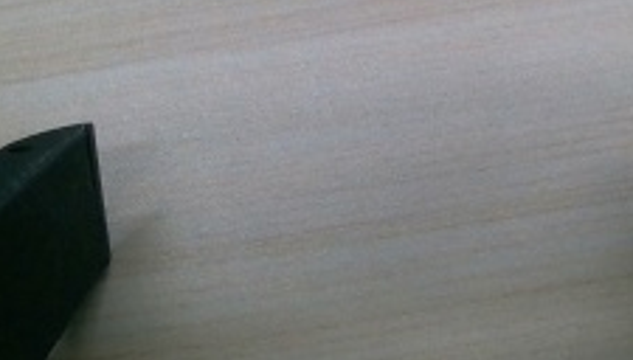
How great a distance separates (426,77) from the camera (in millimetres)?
118

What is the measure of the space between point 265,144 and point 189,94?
18 millimetres

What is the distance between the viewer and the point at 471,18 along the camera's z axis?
0.398 feet

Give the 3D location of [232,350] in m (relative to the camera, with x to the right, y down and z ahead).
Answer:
(-0.014, 0.027, 0.103)

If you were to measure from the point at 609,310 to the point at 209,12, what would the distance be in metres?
0.093

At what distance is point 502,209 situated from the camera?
0.356 ft

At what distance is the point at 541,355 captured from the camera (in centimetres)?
10.0

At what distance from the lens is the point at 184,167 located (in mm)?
115

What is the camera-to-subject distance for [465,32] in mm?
121

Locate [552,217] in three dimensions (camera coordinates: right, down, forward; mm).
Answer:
(42, 7, 107)

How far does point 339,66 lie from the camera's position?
0.391 feet

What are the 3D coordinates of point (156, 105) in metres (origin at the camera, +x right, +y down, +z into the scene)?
(-0.031, -0.015, 0.119)

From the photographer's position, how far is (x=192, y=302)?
0.349 ft

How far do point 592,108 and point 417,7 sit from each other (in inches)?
1.55

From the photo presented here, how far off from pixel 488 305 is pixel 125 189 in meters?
0.067

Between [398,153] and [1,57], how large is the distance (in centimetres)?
8.2

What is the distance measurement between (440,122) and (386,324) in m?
0.038

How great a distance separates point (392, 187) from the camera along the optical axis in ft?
0.364
